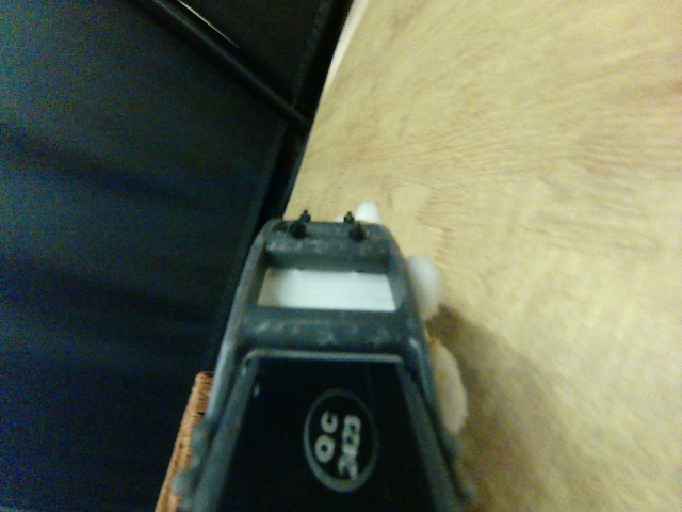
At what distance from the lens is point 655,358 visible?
0.063 m

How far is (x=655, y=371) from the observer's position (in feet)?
0.204

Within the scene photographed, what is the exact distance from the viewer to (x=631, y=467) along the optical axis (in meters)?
0.059
